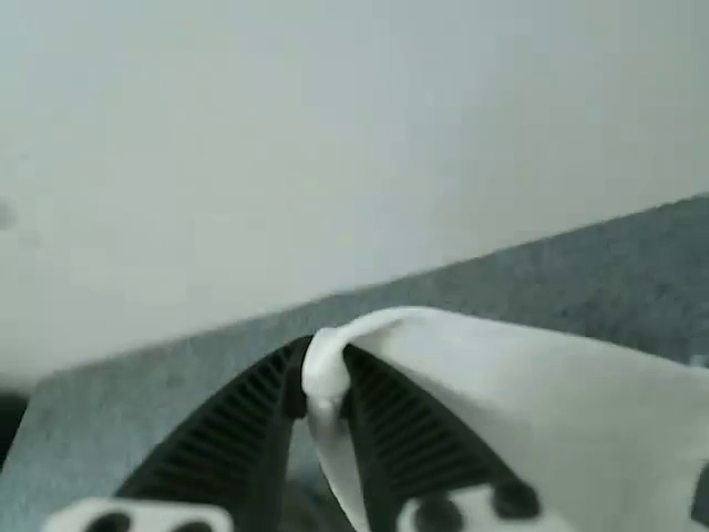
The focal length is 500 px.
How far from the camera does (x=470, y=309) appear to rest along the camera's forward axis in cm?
45.9

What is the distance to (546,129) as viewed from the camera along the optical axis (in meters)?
0.40

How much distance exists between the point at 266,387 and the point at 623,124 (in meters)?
0.41

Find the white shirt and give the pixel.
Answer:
(531,387)

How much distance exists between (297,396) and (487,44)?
32.6 cm

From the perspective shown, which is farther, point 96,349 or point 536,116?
point 96,349

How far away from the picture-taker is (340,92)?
0.38 m

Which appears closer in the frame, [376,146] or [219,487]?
[219,487]

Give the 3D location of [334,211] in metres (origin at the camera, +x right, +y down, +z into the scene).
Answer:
(-0.017, -0.051, 0.450)

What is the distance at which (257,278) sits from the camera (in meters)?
0.51

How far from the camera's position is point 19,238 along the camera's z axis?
0.45 m

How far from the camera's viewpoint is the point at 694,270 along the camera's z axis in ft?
1.35

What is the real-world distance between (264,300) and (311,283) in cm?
5.7

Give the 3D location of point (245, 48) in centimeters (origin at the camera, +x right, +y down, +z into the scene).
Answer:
(-7.5, -15.3, 35.2)

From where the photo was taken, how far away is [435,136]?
1.326ft

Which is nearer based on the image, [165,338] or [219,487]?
[219,487]

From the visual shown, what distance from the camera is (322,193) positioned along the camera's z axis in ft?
1.43

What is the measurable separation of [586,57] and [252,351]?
39.4 centimetres
